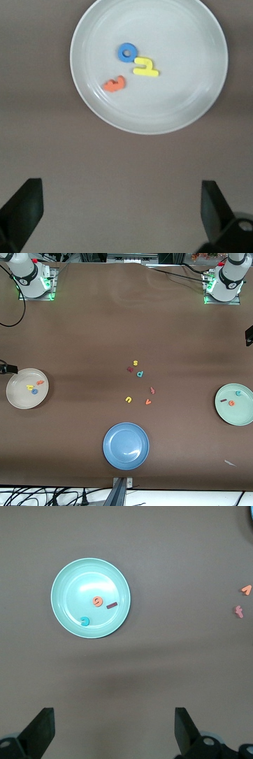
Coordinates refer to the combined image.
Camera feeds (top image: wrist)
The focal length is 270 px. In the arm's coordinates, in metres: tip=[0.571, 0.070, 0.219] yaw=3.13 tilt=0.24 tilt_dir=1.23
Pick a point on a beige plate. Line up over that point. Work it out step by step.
Beige plate: at (189, 24)
Where the gripper would land: (145, 77)
Offset right in the picture ≈ 0.054 m
Offset up in the picture ≈ 0.072 m
Picture right, in the arm's axes = (cos(yaw), sin(yaw)) = (cos(3.13), sin(3.13)) = (-1.000, 0.012)
Picture up, in the arm's axes = (-sin(yaw), cos(yaw)) = (-0.012, -1.000)
Move = offset right * picture right + offset up * picture up = 0.054 * (-1.000, 0.012) + 0.072 * (-0.012, -1.000) = (-0.055, -0.071) m
Target = tip + move = (0.571, 0.070) + (-0.055, -0.071) = (0.516, -0.001) m
Distance to move = sqrt((-0.055)^2 + (-0.071)^2) = 0.090 m
Lined up before the move (within 0.02 m)? 0.090 >= 0.02, so no
